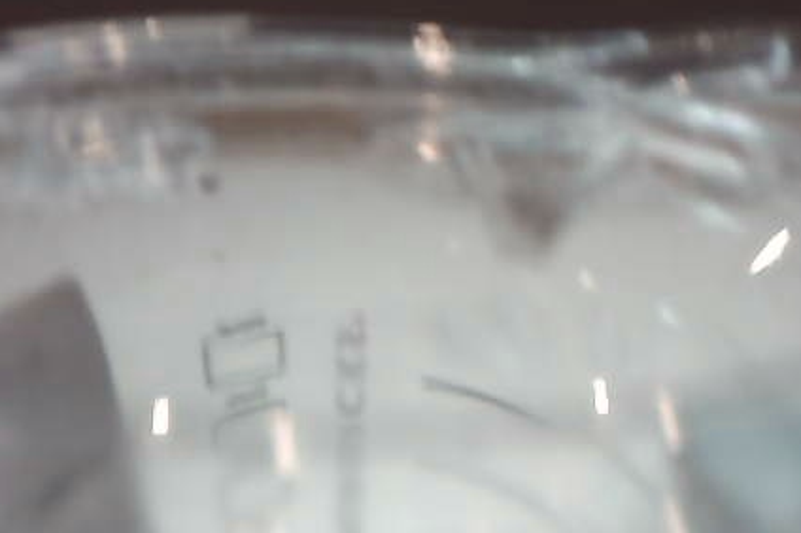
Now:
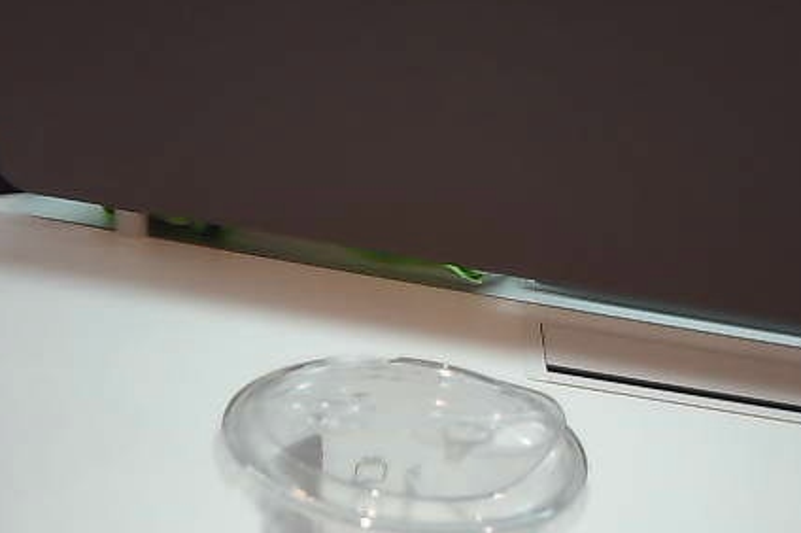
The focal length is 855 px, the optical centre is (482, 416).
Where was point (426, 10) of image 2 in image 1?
out of view
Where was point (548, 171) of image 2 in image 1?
out of view
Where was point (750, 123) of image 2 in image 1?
out of view
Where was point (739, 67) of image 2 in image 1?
out of view
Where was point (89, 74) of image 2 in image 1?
out of view
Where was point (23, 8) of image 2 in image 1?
out of view
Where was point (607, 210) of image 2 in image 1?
out of view
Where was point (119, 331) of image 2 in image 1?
out of view
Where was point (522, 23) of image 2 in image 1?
out of view
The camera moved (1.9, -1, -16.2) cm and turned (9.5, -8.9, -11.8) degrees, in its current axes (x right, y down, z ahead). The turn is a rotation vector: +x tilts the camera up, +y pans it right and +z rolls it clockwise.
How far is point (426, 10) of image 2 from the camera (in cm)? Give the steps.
In image 1: out of view, so can't triangulate
Estimated depth ~ 57.5 cm
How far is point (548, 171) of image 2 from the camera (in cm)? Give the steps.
In image 1: out of view, so can't triangulate
Estimated depth ~ 62.3 cm
